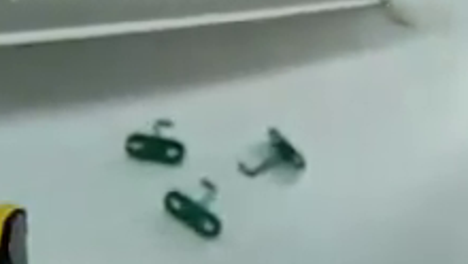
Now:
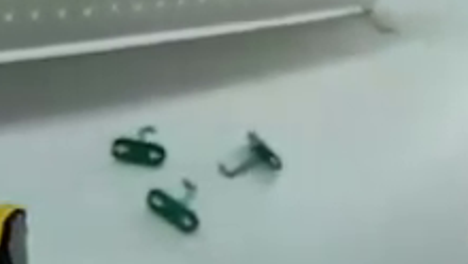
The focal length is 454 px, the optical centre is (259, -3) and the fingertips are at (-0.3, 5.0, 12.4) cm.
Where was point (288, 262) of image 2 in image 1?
out of view
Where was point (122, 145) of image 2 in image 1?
[136, 141]
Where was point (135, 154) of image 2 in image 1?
[150, 150]
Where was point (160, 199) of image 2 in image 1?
[178, 200]
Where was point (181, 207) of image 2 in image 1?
[201, 209]
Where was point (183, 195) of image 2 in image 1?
[202, 195]
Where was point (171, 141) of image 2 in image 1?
[188, 137]
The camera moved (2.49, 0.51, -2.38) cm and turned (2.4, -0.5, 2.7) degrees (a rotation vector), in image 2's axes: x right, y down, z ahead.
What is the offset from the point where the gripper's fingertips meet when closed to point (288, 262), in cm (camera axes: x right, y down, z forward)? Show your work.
Match in image 1: out of view, so can't triangulate
Depth ~ 29.4 cm
Right of the camera ~ 2.1 cm
Down from the camera ~ 19.7 cm
Offset = (right, down, depth) - fingertips = (2.1, 19.7, 29.4) - (-0.3, 5.0, 12.4) = (2.4, 14.7, 17.0) cm
Between the fingers? no
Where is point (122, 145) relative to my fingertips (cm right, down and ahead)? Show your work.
Match in image 1: (136, 141)
Lens distortion: too large to triangulate
Depth ~ 33.2 cm
Right of the camera ~ -10.8 cm
Down from the camera ~ 11.7 cm
Offset = (right, down, depth) - fingertips = (-10.8, 11.7, 33.2) - (-0.3, 5.0, 12.4) = (-10.5, 6.7, 20.8) cm
Between the fingers? no
